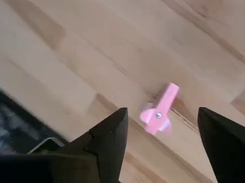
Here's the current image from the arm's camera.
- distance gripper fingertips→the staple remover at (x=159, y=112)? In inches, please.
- 2.4 inches
